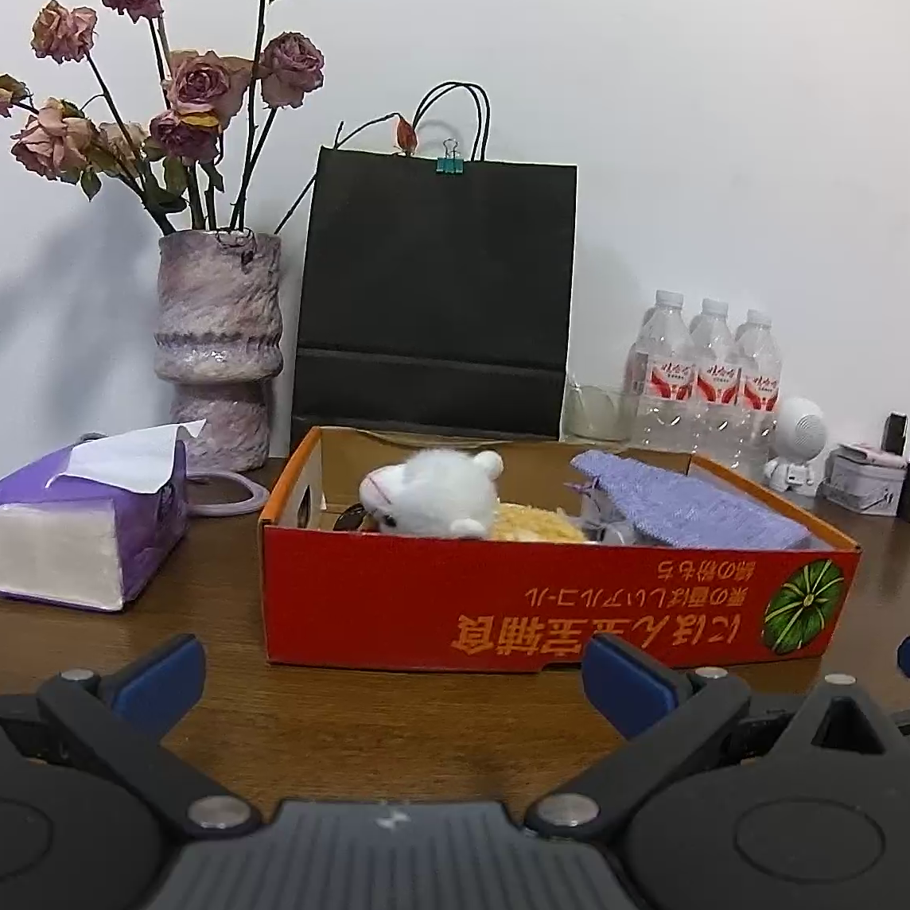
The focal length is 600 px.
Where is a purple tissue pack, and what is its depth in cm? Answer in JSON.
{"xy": [60, 541], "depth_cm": 28.8}
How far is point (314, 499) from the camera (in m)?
0.43
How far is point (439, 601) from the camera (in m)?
0.26
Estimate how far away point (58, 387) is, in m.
0.68
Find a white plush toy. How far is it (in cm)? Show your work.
Location: (440, 491)
Opposite edges: (359, 490), (496, 495)
Apparent span = √((496 - 359)² + (495 - 490)²) = 137 px
True span ≈ 6.3 cm
Distance from the camera = focal length × true span / apparent span = 600 × 6.3 / 137 = 27.6 cm
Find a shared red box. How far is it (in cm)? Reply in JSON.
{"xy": [348, 598], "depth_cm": 26.1}
